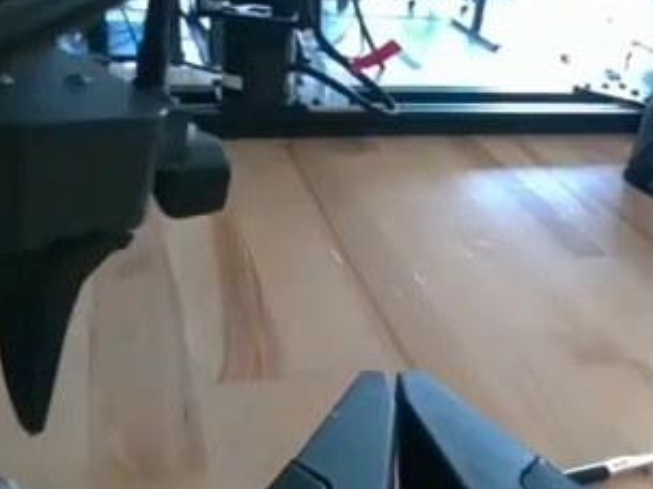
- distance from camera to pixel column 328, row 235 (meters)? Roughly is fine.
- Around 0.42 meters.
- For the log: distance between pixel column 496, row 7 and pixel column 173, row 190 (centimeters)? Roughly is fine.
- Around 476 centimeters.
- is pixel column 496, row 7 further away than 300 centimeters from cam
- yes
